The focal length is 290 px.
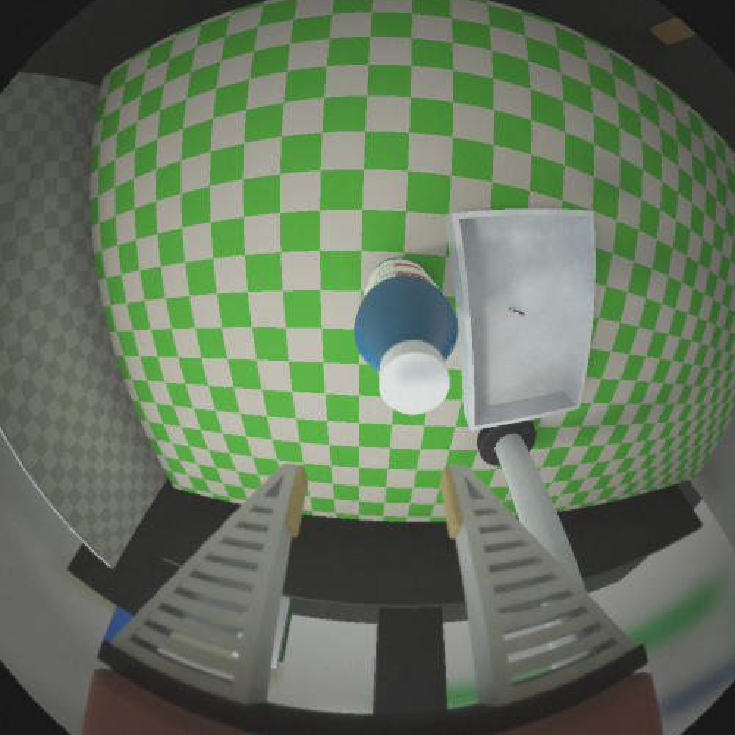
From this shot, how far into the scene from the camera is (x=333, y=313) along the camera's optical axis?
1.060 feet

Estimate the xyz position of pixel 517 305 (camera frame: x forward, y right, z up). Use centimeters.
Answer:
(29.9, 17.0, 7.2)

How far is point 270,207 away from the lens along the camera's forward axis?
0.889ft

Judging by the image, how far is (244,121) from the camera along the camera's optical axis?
0.728 feet

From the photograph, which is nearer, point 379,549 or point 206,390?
point 206,390

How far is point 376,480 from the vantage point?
44.3 cm

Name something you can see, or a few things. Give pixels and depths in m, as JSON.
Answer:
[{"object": "tray", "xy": [537, 286], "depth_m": 0.286}, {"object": "bottle", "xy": [402, 320], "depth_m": 0.142}]

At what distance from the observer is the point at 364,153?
0.790 feet

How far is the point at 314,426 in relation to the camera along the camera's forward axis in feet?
1.31

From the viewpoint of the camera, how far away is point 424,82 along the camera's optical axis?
0.20 metres

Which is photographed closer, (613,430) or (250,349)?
(250,349)

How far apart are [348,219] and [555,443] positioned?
439 mm

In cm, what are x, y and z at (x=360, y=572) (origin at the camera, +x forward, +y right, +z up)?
(47.2, -1.7, -39.9)

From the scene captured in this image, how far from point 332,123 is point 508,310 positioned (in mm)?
281

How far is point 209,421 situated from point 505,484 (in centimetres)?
50.5

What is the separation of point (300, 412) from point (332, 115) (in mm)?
367

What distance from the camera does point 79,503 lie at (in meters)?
0.28

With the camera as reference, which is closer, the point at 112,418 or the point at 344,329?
the point at 344,329
